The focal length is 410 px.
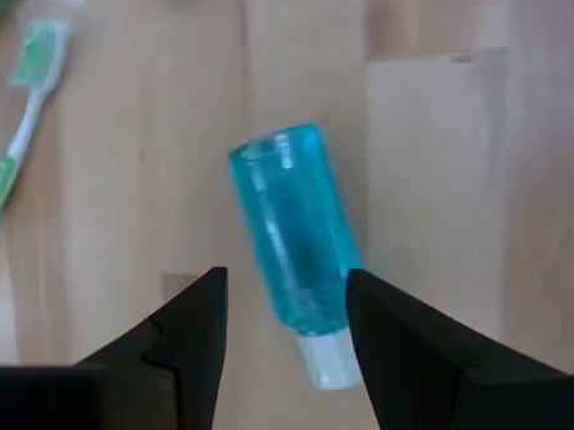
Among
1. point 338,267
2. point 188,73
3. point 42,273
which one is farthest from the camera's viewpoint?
point 42,273

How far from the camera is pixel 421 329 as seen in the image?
7.3 centimetres

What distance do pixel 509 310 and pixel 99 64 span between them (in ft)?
0.605

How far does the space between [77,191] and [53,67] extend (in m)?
0.055

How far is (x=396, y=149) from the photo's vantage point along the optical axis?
0.146 metres

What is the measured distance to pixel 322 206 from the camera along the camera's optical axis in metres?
0.130

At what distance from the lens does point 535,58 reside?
0.439ft

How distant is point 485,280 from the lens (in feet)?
0.474

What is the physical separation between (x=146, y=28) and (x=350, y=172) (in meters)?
0.101

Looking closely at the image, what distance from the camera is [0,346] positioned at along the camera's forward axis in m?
0.199

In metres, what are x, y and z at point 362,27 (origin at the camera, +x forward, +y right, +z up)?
(0.144, 0.026, 0.065)

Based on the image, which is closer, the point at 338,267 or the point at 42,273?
the point at 338,267

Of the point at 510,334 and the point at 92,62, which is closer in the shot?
the point at 510,334

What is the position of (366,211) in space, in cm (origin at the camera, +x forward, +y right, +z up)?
(15.1, 2.8, 0.1)

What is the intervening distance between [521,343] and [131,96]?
0.567 ft

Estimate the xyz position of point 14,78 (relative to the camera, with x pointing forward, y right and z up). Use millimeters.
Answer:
(175, -125, 62)

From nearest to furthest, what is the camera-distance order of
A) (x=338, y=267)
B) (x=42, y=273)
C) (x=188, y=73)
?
(x=338, y=267)
(x=188, y=73)
(x=42, y=273)

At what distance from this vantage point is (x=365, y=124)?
14.7 cm

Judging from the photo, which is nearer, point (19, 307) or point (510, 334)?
point (510, 334)

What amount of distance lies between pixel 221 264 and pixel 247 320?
0.025 metres

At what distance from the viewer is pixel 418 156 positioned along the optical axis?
0.475 feet

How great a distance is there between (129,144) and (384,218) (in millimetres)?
108

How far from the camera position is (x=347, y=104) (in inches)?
5.82
